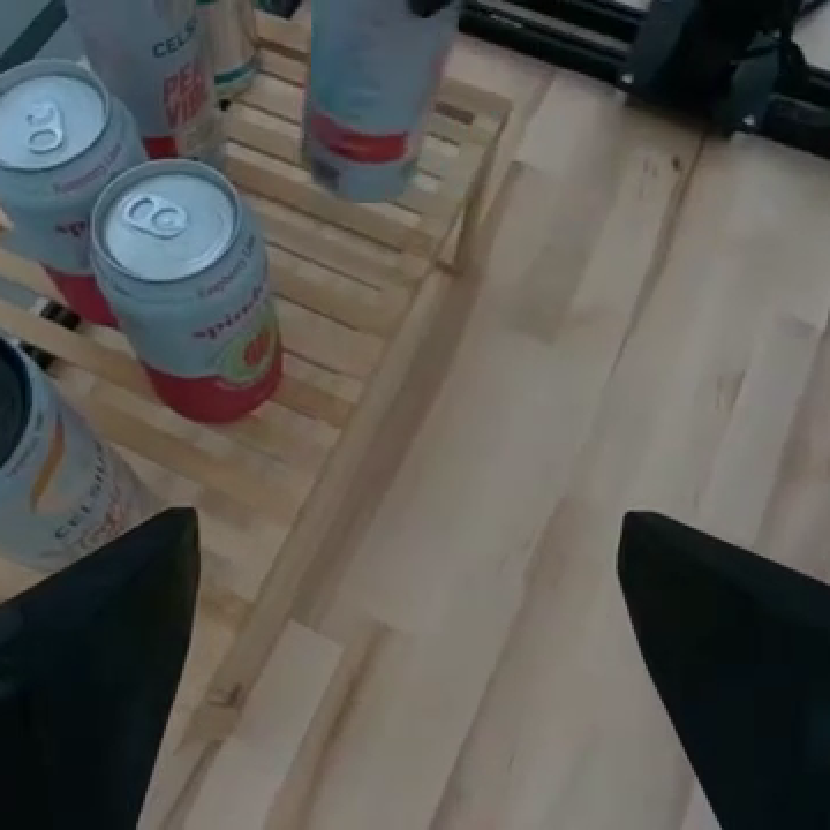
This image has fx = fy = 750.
Edge to edge, the can at pixel [176, 231] spans 5.9 cm.
From the viewpoint of this photo, the can at pixel [176, 231] is 26.7 cm away.
The longest visible dimension of the can at pixel [176, 231] is 11.8 cm.
